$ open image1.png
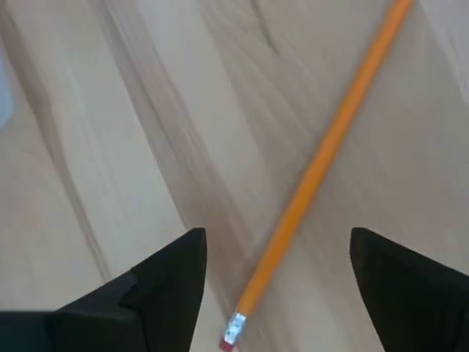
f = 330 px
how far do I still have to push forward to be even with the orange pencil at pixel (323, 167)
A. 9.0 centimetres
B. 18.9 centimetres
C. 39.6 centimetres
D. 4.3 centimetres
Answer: D
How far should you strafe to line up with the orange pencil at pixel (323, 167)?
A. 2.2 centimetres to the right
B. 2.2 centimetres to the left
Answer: A
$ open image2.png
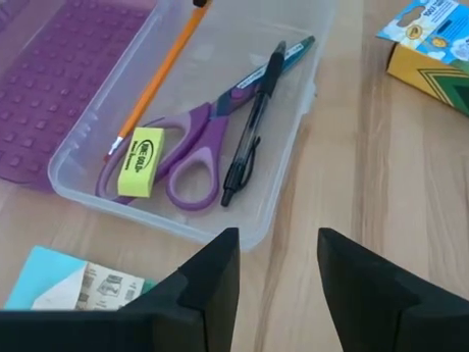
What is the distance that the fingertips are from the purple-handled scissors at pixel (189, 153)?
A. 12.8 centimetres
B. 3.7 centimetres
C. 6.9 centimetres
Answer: A
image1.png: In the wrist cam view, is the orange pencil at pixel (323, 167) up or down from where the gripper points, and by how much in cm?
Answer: 1.3 centimetres up.
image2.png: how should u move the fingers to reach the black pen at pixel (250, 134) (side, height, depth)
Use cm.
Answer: 1.1 centimetres to the left, 1.2 centimetres up, 12.9 centimetres forward.
